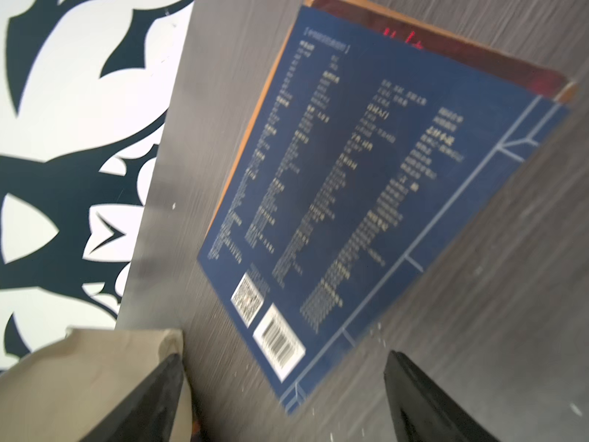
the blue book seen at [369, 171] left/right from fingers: right by 4.5 cm
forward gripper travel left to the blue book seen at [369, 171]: 8.0 cm
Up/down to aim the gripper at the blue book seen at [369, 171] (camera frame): up
